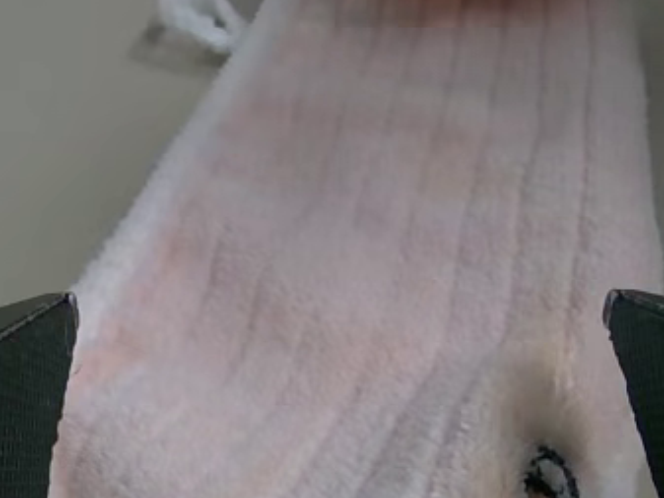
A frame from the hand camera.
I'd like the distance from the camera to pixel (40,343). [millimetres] 87 millimetres, roughly.
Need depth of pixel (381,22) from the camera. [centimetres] About 22.6 centimetres from the camera.
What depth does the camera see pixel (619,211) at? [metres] 0.165 metres or so.
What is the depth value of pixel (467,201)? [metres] 0.165 metres.
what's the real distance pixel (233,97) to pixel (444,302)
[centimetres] About 8.9 centimetres apart.
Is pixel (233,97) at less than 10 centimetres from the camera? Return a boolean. false
